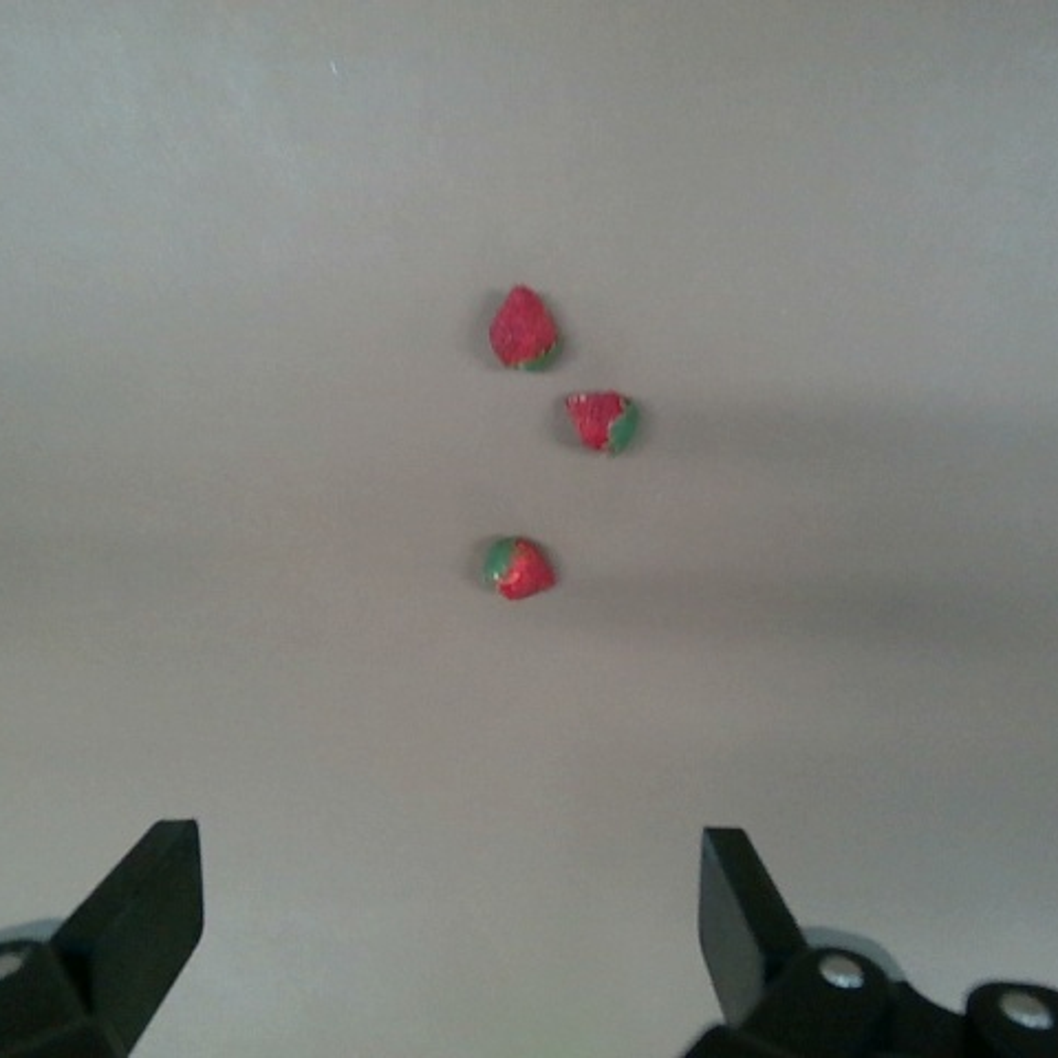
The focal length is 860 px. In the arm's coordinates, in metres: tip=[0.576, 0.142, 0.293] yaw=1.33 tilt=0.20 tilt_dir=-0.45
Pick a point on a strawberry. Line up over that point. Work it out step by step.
Strawberry: at (521, 331)
Where the gripper would land: (511, 473)
Error right in the picture ≈ 0.006 m
Error up in the picture ≈ 0.075 m
Picture right, in the arm's axes = (cos(yaw), sin(yaw)) = (cos(1.33), sin(1.33)) = (0.238, 0.971)
Picture up, in the arm's axes = (-sin(yaw), cos(yaw)) = (-0.971, 0.238)
Move = error right × picture right + error up × picture up = 0.006 × (0.238, 0.971) + 0.075 × (-0.971, 0.238) = (-0.071, 0.024) m
Goal = tip + move = (0.576, 0.142) + (-0.071, 0.024) = (0.505, 0.166) m
Distance to move = √((-0.071)² + 0.024²) = 0.075 m
Lined up already (within 0.02 m)? 0.075 ≥ 0.02, so no
